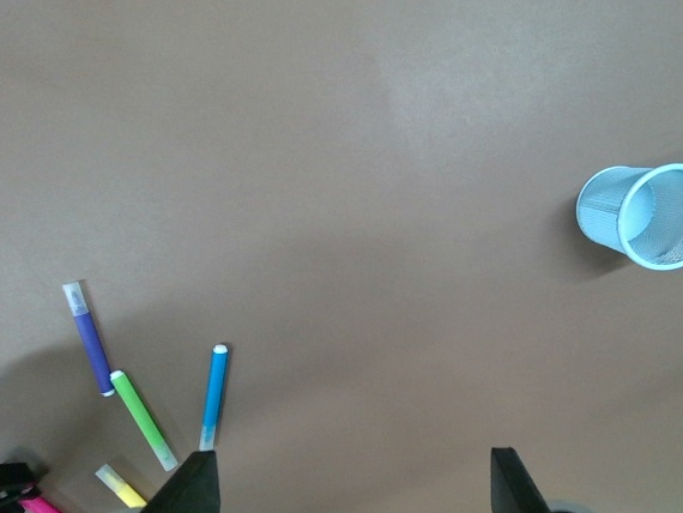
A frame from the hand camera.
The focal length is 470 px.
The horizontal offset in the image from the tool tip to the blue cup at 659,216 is 29 cm to the right.
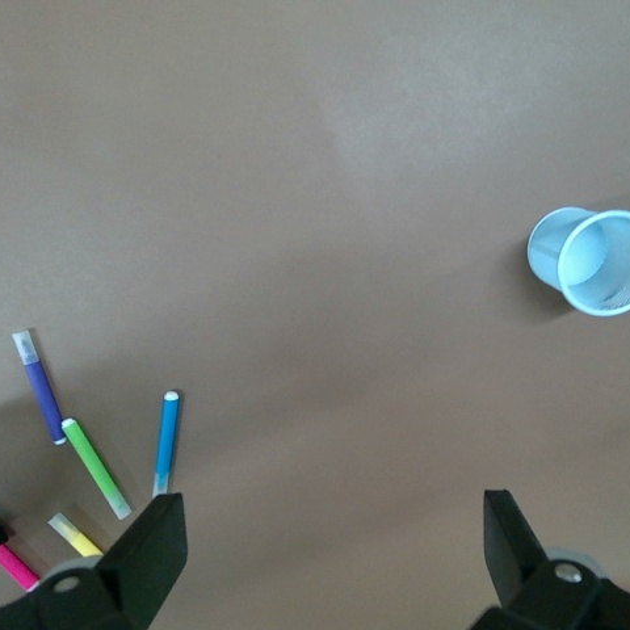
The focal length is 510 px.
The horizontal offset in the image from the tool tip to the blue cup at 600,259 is 25 cm to the right.
